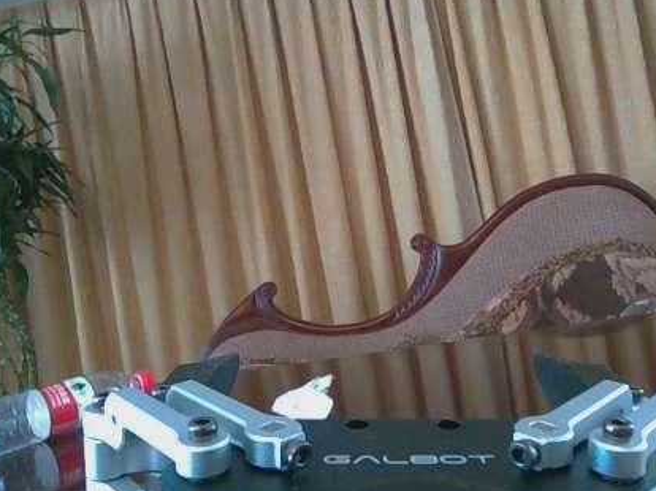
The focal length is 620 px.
What is the distance between the camera and the spot at pixel (124, 18)?
A) 4.1 m B) 2.8 m C) 2.0 m D) 6.0 m
B
Where along the depth axis is the spot at pixel (357, 130), counting from the camera?
A) 5.0 m B) 2.6 m
B
Quick one: how much further out is the spot at pixel (45, 54) than the spot at pixel (219, 339)?
A) 0.4 m B) 1.9 m C) 0.7 m D) 1.2 m
C
Please tell me whether the spot at pixel (189, 266) or the spot at pixel (509, 277) is farther from the camera.
A) the spot at pixel (189, 266) B) the spot at pixel (509, 277)
A
Checking: how far is the spot at pixel (133, 22) from my camera right now?
A) 10.1 m B) 2.8 m C) 5.4 m
B
